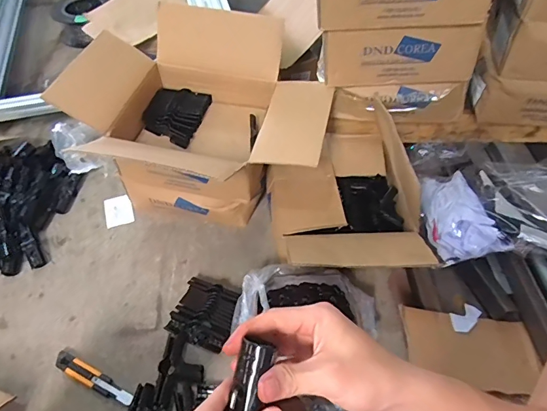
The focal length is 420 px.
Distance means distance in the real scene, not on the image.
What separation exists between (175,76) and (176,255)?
0.440 m

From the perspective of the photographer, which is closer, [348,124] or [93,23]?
[348,124]

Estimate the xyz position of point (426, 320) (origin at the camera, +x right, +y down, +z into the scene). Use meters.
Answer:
(0.295, 0.221, 0.804)

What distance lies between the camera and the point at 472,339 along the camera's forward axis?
2.671ft

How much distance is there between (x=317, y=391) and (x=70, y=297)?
0.773m

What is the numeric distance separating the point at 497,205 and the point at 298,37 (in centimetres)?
84.7

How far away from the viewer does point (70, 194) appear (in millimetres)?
1077

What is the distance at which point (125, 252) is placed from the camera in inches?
38.65

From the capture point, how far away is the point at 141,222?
40.84 inches

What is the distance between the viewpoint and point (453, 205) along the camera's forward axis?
875mm

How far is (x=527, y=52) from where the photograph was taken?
0.835m

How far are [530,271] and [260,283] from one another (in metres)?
0.573

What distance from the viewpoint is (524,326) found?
84.4 centimetres

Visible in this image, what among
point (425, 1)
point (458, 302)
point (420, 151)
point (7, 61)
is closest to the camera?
point (425, 1)

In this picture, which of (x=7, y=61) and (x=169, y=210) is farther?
(x=7, y=61)

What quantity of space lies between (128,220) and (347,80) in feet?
2.049

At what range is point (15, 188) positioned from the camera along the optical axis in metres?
1.011

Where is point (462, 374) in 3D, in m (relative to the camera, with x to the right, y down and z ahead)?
(0.345, 0.309, 0.762)

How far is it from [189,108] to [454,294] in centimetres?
73.6

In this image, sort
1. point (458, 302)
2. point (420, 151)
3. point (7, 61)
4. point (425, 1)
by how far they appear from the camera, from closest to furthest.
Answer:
point (425, 1), point (458, 302), point (420, 151), point (7, 61)

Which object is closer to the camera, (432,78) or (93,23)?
(432,78)

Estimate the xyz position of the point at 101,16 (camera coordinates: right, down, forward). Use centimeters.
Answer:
(-58.5, -64.1, 141.5)

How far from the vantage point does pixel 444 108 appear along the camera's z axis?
0.952 metres
